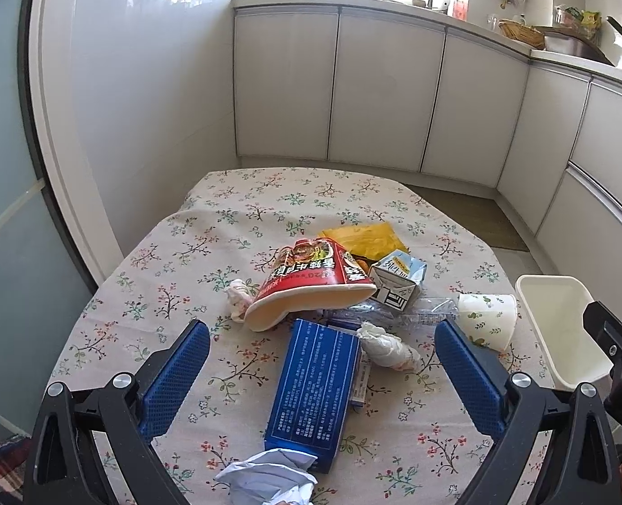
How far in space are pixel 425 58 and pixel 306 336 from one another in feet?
3.438

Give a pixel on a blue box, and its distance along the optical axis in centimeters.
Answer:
(312, 390), 19.7 centimeters

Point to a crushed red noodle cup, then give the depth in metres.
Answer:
[310,285], 0.244 metres

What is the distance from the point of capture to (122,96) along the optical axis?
1.354 ft

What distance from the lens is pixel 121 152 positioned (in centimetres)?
46.3

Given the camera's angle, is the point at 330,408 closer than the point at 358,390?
Yes

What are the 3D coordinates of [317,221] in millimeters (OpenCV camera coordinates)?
(11, -49, 446)

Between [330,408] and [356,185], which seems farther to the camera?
[356,185]

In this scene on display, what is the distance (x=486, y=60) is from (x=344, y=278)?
109.6 cm

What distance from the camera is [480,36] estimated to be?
2.141ft

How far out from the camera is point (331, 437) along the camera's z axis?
0.575 ft

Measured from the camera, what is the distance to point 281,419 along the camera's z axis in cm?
18.5

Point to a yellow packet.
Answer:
(364,235)

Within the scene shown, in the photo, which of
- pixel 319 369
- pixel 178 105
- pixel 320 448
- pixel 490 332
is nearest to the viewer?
pixel 320 448

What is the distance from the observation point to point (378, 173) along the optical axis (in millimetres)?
1137

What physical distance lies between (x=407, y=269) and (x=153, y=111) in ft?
2.150

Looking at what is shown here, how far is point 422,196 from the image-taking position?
1093 millimetres

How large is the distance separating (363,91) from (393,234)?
0.747 m

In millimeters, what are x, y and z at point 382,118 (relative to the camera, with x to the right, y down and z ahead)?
(276, -523, 963)

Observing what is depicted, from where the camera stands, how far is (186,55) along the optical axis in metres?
0.582
